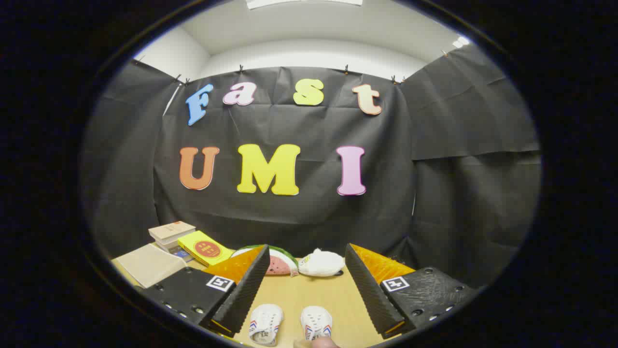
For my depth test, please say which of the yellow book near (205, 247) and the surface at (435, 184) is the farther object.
Looks like the surface at (435, 184).
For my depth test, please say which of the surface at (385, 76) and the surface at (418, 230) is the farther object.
Looks like the surface at (385, 76).
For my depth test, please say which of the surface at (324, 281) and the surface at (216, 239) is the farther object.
Looks like the surface at (216, 239).
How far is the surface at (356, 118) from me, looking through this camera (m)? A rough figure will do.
0.88m or so.
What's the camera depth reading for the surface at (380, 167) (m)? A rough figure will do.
Estimated at 0.88m.
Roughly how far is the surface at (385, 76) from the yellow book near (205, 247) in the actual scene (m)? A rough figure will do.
About 1.76m.
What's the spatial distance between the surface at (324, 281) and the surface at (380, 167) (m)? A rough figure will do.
I'd say 0.76m.
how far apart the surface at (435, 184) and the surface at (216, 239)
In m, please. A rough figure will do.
It comes to 1.36m.
